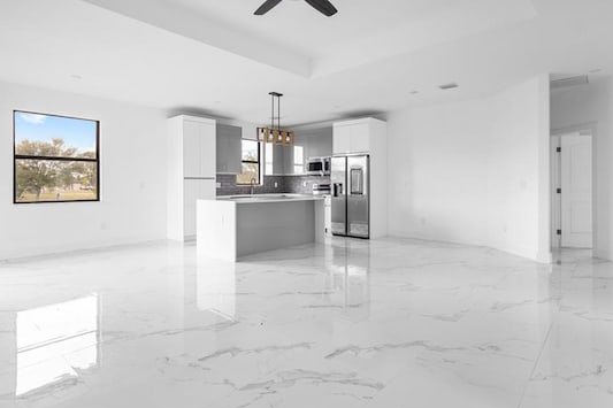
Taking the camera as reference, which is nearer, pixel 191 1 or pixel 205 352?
pixel 205 352

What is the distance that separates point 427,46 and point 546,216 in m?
2.87

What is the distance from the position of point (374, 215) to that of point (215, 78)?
399 cm

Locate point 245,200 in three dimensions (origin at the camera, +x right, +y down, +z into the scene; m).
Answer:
(-0.87, -0.05, 5.58)

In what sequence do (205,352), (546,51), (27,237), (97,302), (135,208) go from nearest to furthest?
(205,352), (97,302), (546,51), (27,237), (135,208)

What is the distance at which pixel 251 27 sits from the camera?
4.13 metres

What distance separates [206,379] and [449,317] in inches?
75.5

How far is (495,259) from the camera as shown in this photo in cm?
557

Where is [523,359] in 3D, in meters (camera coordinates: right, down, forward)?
(1.26, 0.90, 2.41)

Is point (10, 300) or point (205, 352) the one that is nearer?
point (205, 352)

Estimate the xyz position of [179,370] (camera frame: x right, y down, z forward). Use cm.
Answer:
(-70, 92, 217)

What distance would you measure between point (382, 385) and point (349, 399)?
0.23 m

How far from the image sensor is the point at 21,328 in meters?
2.76

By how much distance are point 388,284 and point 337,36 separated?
2.78m

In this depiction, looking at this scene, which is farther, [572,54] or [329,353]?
[572,54]

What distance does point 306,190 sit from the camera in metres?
9.56

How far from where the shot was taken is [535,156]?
545cm

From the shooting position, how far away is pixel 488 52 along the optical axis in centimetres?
440

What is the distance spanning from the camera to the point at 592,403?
1.95 metres

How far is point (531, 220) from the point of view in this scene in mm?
5581

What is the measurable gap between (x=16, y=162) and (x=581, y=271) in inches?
295

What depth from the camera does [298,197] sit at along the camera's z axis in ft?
22.3

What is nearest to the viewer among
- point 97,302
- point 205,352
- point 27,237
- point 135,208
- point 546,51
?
point 205,352
